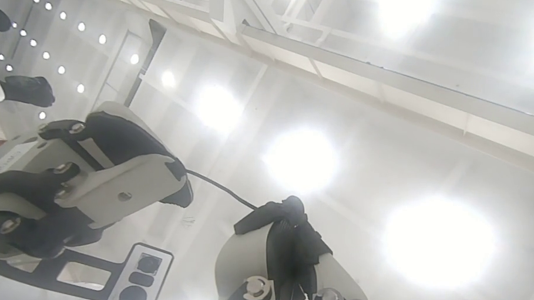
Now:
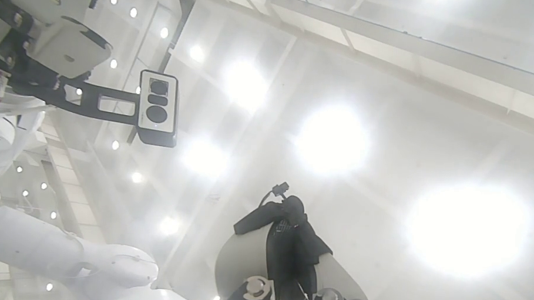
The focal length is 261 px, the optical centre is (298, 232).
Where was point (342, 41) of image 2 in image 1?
[311, 69]
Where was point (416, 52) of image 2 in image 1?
[379, 80]
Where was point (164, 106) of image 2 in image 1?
moved
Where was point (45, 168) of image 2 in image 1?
hidden
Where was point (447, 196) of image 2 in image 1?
[417, 211]
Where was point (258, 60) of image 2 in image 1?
[231, 85]
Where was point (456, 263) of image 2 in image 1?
[430, 275]
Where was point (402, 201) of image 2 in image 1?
[375, 217]
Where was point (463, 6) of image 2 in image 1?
[417, 40]
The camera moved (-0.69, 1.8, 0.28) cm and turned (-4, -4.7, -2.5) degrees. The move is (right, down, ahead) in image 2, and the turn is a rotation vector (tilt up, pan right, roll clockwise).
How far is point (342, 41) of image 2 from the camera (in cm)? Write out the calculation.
In image 1: (311, 69)
Lens distortion: small
With the camera's turn undone = (311, 69) rotated by (4, 4.7, 2.5) degrees = (342, 42)
Disparity in y = 42 - 41 = 1 px, too small to triangulate
Estimated depth ≈ 413.9 cm
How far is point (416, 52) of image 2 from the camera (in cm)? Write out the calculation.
In image 1: (379, 80)
Lens distortion: small
With the camera's turn undone = (379, 80) rotated by (4, 4.7, 2.5) degrees = (415, 54)
Disparity in y = 54 - 52 = 2 px, too small to triangulate
Estimated depth ≈ 340.4 cm
